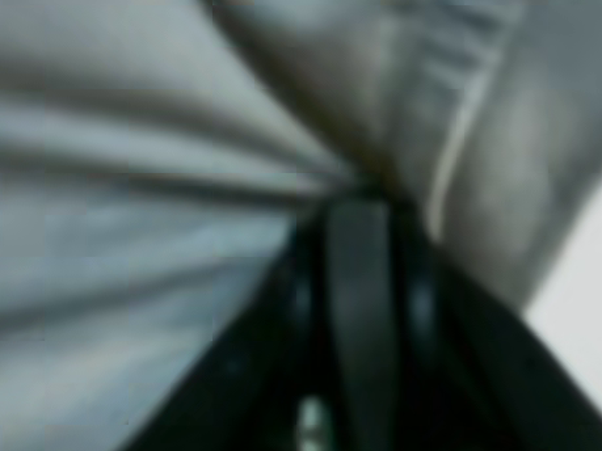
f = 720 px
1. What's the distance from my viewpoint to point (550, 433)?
6.9 cm
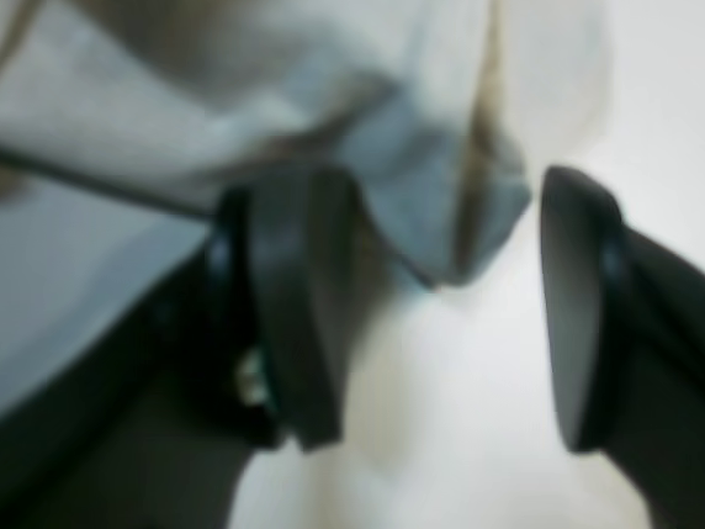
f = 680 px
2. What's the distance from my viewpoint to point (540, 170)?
12.1 cm
